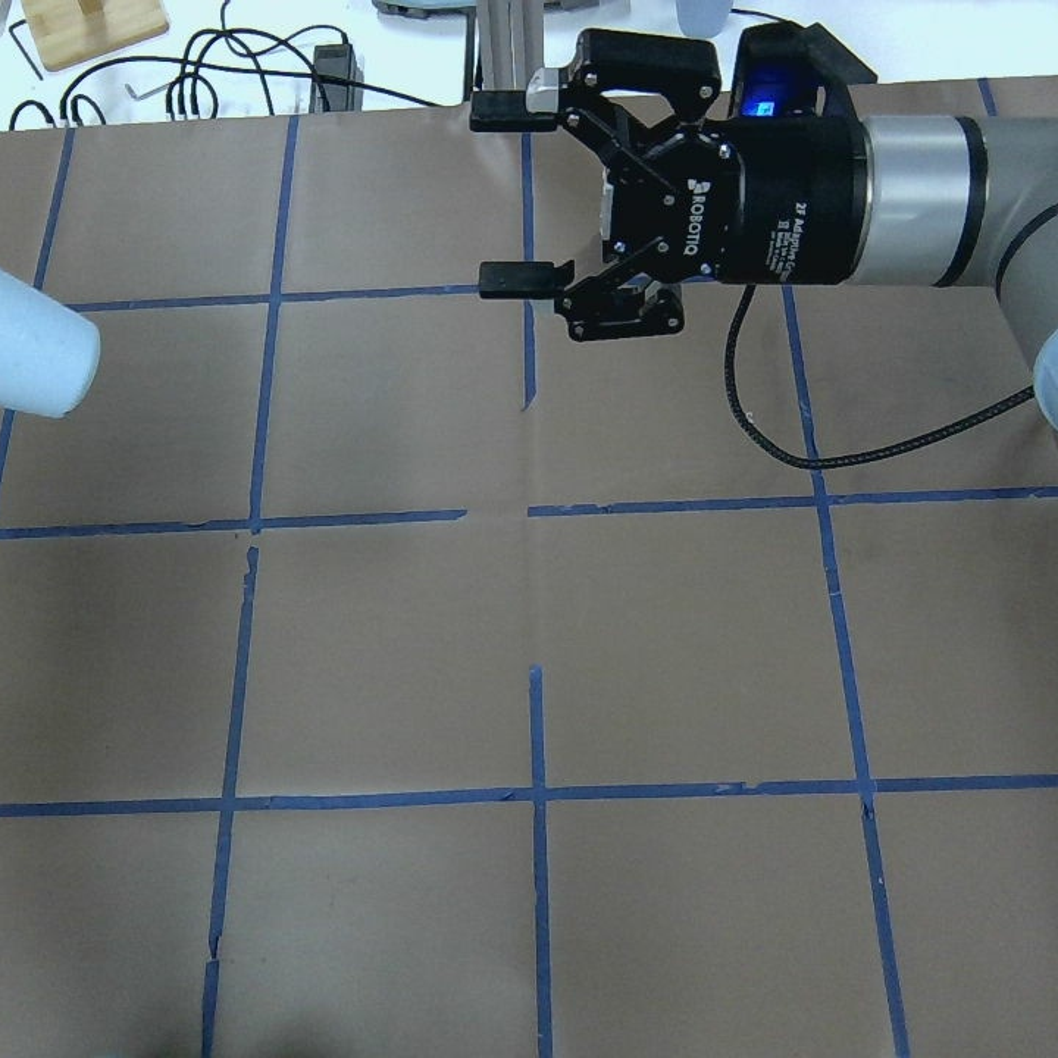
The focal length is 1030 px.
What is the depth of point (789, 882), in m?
0.749
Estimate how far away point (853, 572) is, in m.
0.843
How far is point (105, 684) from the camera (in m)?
0.841
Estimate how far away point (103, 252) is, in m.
1.034
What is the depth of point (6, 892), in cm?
77.5
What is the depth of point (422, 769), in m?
0.797
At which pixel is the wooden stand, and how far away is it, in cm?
(63, 33), 126.0 cm
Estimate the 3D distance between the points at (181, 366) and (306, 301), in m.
0.133
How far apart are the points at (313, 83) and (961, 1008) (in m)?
1.104
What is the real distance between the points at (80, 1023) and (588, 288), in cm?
63.1
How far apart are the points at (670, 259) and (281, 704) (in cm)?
50.4
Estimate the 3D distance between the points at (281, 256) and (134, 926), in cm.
61.8
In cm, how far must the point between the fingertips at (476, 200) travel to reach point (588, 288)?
6.9
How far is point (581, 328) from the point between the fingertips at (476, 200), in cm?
8.5
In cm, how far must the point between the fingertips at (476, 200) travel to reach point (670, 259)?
9.6
